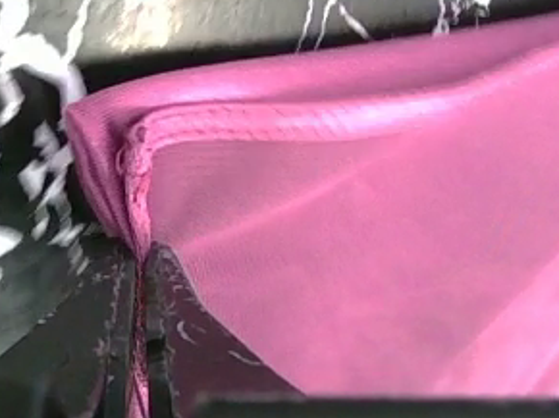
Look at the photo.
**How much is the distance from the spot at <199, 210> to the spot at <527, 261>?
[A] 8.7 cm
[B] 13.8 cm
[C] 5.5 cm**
[B] 13.8 cm

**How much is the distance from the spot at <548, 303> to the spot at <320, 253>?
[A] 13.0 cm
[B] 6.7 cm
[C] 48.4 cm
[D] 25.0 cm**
[A] 13.0 cm

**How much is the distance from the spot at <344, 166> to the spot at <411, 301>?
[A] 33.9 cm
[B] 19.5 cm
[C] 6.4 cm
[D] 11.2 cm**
[C] 6.4 cm

